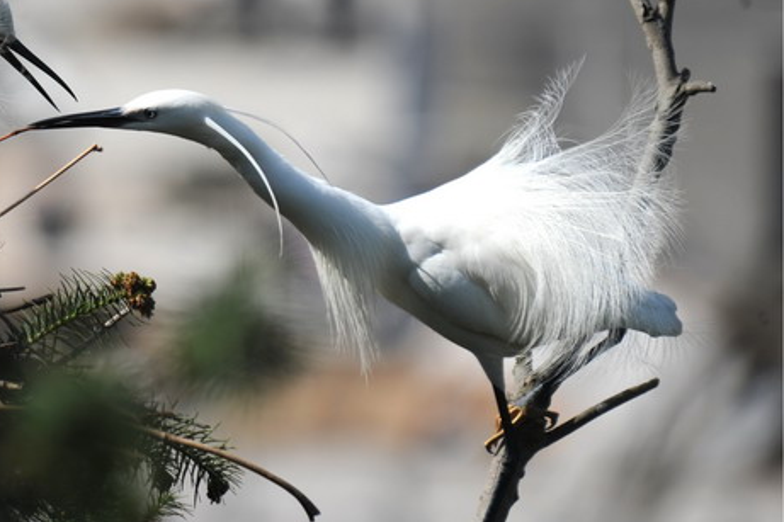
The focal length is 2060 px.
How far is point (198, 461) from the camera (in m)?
1.42
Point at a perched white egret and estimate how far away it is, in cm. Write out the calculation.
Pixel: (463, 233)
Edge pixels: (29, 126), (672, 305)
Size in the image = sqrt((672 - 29)^2 + (305 - 126)^2) = 667 px
Real size: about 60.4 cm
Distance = focal length * real size / size in the image = 2060 * 60.4 / 667 = 186.5 cm
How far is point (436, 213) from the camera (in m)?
1.91
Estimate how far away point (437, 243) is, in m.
1.88
